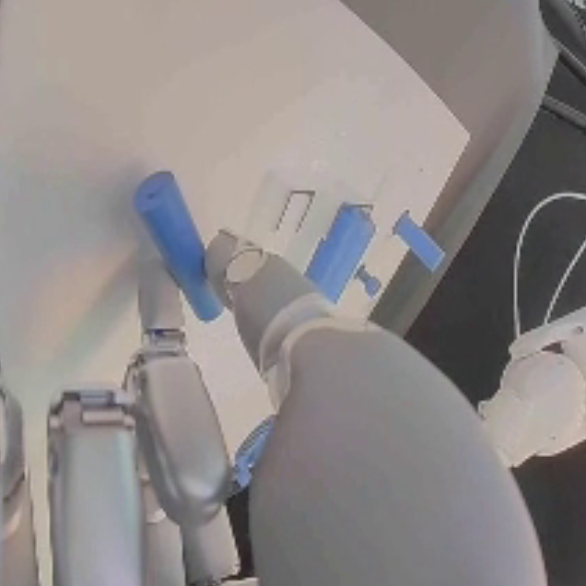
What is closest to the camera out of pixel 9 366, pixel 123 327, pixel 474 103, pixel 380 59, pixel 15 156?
pixel 15 156

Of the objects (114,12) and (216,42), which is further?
(216,42)

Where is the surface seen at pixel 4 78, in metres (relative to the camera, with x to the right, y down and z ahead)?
(-0.066, -0.044, 0.068)

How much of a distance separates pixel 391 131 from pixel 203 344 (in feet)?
0.504

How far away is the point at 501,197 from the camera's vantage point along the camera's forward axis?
0.680 metres

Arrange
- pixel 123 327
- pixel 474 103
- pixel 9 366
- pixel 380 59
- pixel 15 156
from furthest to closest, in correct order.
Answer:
1. pixel 474 103
2. pixel 380 59
3. pixel 123 327
4. pixel 9 366
5. pixel 15 156

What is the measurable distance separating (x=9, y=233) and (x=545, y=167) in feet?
2.673

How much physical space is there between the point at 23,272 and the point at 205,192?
70mm

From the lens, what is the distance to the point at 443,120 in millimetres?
281

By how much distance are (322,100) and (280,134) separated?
0.082 feet

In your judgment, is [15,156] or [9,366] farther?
[9,366]

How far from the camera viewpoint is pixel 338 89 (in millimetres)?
166

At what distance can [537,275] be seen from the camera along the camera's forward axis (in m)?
0.656

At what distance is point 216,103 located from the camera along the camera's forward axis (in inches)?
4.80

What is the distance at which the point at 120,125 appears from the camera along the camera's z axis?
99 millimetres

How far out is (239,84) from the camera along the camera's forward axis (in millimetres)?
124

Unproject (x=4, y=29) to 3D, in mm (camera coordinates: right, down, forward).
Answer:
(-63, -52, 62)

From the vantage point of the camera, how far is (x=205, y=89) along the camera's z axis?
0.115m

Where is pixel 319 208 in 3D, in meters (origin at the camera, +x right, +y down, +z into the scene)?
(0.013, -0.033, 0.184)

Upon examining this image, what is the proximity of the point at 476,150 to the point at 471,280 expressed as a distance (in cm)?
36.3

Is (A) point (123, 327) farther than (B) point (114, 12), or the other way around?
(A) point (123, 327)

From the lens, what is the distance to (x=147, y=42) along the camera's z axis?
0.302 ft

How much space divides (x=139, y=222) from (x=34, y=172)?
0.042 metres
